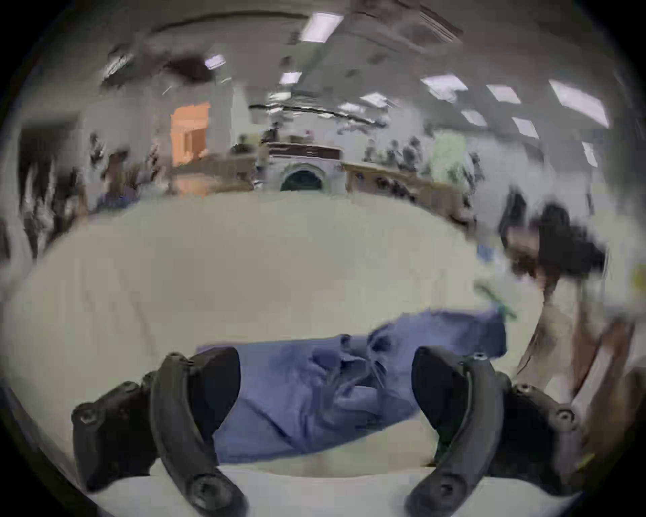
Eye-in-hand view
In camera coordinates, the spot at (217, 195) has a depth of 31.6 in.
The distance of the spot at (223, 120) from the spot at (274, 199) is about 227.6 in.
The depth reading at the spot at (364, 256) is 18.3 in.
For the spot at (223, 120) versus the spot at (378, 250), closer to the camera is the spot at (378, 250).
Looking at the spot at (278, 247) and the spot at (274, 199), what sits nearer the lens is the spot at (278, 247).
